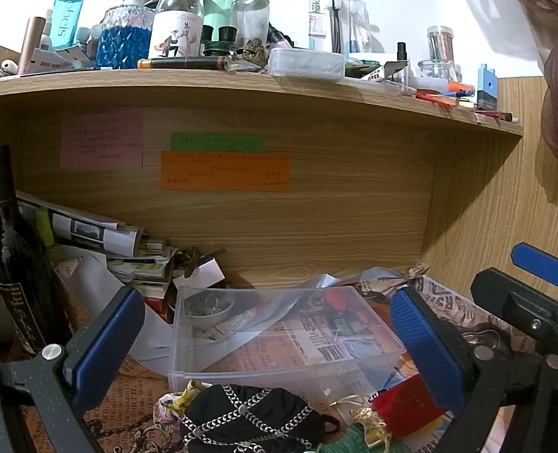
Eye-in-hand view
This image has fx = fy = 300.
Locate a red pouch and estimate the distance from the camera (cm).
column 400, row 404, 22.8 cm
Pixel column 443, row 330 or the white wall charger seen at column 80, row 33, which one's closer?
I don't see a white wall charger.
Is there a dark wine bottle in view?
Yes.
